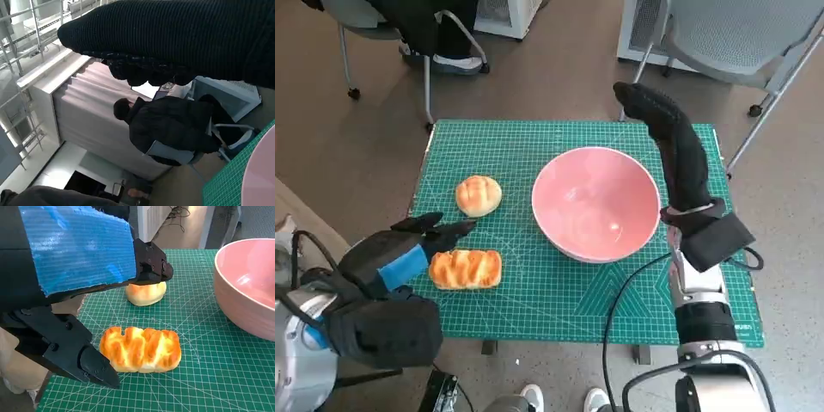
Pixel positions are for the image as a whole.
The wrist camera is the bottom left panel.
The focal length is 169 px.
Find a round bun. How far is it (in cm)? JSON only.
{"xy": [146, 293], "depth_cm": 30.6}
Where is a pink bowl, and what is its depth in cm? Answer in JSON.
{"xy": [248, 287], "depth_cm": 33.5}
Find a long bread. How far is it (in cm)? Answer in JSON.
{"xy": [139, 349], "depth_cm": 22.0}
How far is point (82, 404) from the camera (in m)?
0.218
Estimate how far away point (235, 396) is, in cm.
21.4
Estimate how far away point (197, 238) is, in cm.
190.0
